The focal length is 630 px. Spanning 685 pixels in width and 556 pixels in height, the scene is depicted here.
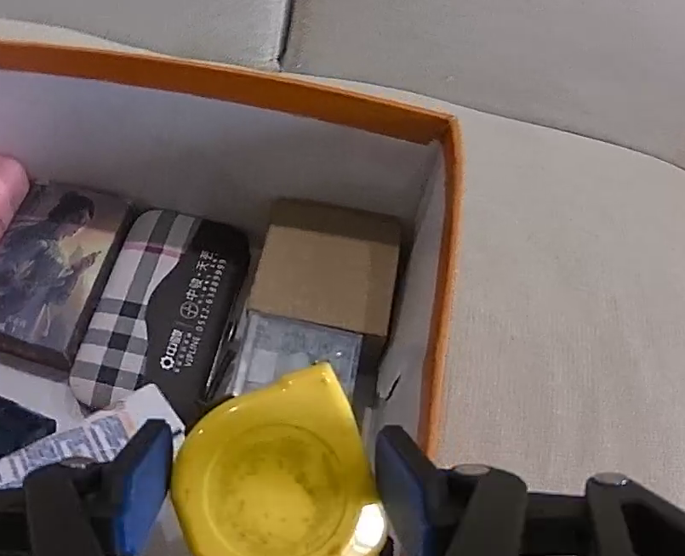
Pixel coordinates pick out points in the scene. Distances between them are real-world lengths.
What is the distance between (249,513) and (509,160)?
1.250 feet

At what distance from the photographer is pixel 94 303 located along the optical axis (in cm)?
29.3

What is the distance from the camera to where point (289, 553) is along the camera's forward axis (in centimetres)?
11.8

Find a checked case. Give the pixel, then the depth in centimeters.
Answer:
[160,300], 29.4 centimeters

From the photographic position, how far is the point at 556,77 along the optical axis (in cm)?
44.5

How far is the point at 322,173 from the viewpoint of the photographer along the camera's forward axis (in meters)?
0.292

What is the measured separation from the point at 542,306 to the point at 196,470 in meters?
0.300

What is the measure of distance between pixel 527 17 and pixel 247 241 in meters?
0.270

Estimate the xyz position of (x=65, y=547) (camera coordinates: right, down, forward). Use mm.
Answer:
(-33, 33, 67)

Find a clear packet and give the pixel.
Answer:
[295,353]

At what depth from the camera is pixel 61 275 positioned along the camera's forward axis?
29.2 cm

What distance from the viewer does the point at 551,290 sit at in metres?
0.386

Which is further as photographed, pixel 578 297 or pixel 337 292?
pixel 578 297

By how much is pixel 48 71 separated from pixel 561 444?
0.326 m

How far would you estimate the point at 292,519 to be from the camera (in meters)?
0.121

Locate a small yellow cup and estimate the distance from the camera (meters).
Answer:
[277, 500], 0.123 meters

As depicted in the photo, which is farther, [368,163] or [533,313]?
[533,313]

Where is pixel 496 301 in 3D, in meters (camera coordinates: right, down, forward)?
(0.093, 0.014, 0.374)

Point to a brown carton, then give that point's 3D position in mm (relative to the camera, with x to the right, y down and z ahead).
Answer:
(330,268), at (-5, -5, 291)

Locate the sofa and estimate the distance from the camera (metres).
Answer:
(669, 309), 0.396 metres

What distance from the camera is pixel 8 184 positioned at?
0.973ft

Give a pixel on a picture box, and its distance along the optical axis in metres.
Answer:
(49, 275), 0.290 metres

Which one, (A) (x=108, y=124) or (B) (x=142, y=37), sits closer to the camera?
(A) (x=108, y=124)
